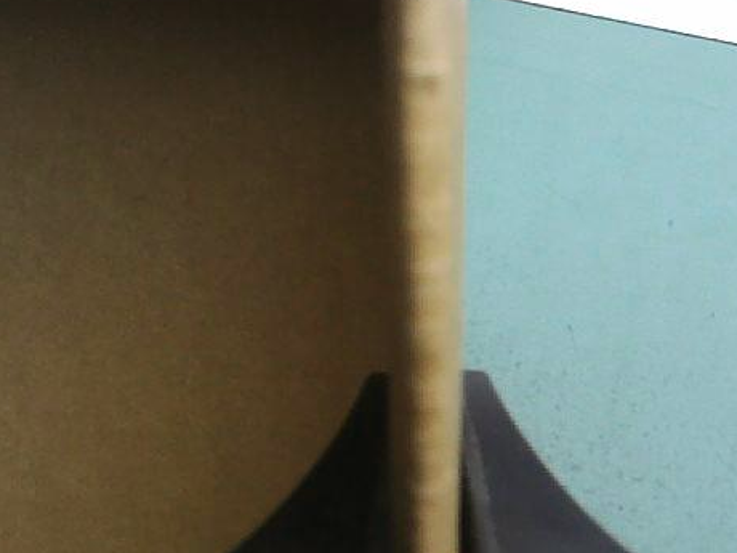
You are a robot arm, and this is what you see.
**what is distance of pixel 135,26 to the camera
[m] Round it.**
0.17

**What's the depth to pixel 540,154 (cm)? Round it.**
46

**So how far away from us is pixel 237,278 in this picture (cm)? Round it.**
18

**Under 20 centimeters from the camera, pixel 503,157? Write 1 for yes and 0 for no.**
0

